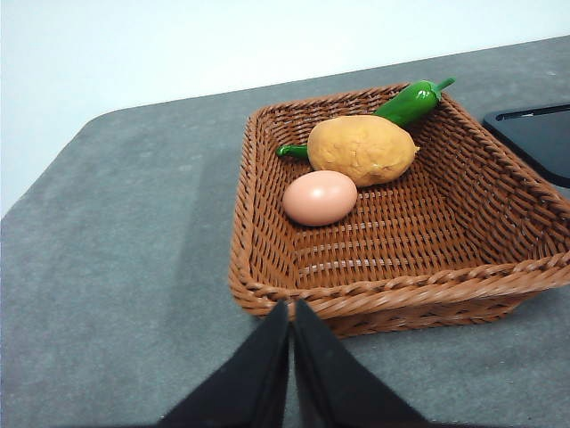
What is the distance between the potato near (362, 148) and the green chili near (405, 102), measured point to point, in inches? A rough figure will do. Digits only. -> 3
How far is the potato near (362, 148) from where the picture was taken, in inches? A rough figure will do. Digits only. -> 13
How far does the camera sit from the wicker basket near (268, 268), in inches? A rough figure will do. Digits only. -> 10
